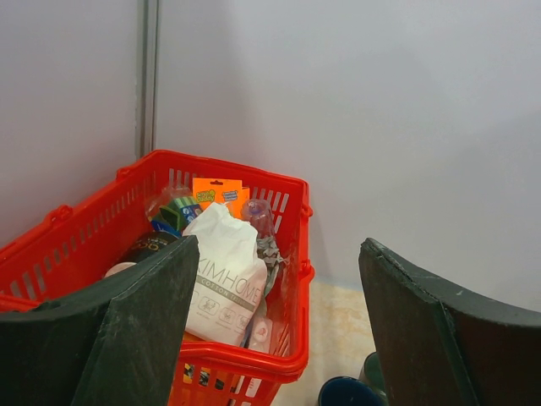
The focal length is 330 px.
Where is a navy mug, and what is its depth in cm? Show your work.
Location: (341, 391)
Endpoints: (320, 391), (372, 391)
Span in the image = 372 - 320 = 52 px
Real span ≈ 7.2 cm
Depth = focal length · real span / span in the image = 330 · 7.2 / 52 = 45.7 cm
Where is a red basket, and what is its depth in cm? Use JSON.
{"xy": [64, 254], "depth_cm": 40.7}
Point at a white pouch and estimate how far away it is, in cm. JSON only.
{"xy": [232, 274], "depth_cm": 40.9}
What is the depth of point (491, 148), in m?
0.620
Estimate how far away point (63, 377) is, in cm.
6.1
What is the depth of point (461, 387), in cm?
6.7
